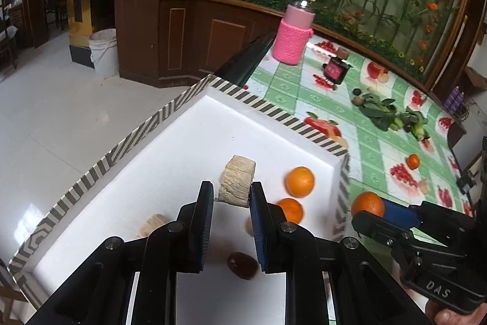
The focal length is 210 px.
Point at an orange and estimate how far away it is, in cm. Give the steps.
Location: (300, 178)
Opposite edges: (299, 166), (299, 197)
Apparent span = 197 - 166 = 31 px
Physical span ≈ 3.3 cm
Distance from the camera = focal length × physical span / apparent span = 210 × 3.3 / 31 = 22.4 cm
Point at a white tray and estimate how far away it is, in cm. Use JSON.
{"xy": [226, 314], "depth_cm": 12.5}
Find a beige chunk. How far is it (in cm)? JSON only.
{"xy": [157, 220], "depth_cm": 14.2}
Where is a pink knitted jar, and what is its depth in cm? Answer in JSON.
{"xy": [291, 40], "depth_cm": 43.0}
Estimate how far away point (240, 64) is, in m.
0.416
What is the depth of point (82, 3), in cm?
116.9
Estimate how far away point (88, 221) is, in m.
0.143
